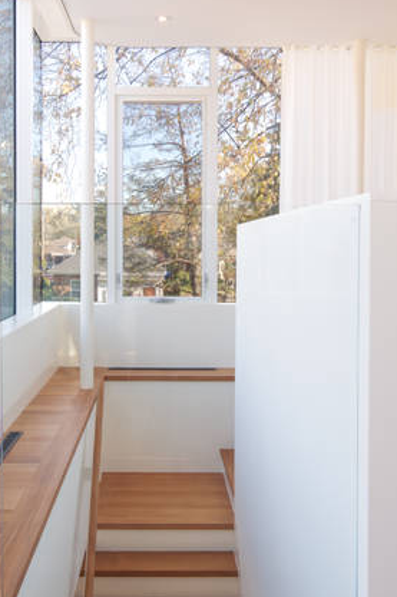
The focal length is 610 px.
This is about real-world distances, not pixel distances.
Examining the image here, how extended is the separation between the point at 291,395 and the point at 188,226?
0.75m

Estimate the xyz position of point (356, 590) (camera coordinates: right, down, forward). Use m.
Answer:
(0.33, 0.62, 1.36)

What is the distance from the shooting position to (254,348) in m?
2.32

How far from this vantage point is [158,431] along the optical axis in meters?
2.17

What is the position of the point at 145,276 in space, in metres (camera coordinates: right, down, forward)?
(-0.19, -0.08, 2.21)

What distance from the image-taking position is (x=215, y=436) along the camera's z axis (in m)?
2.41

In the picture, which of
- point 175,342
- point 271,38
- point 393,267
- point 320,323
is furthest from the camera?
point 271,38

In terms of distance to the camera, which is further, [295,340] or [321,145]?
[321,145]

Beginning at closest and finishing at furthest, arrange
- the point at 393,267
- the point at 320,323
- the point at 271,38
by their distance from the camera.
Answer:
the point at 393,267 < the point at 320,323 < the point at 271,38

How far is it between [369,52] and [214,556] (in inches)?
162

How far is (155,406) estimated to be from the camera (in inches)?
84.9

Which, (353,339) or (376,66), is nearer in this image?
(353,339)

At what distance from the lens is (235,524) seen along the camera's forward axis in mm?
2713

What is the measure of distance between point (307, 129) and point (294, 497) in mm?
3819

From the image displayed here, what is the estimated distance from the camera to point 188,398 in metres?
2.27

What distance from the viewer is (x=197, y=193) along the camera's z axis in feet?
8.31

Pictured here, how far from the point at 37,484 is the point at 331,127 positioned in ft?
14.1

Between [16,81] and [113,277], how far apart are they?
254 centimetres

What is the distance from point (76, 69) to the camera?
4.86 m

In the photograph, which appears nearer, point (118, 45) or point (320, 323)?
point (320, 323)

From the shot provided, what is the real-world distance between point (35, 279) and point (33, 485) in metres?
0.55

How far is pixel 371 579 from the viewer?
130 centimetres

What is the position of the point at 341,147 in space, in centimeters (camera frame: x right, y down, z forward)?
(119, -126, 509)
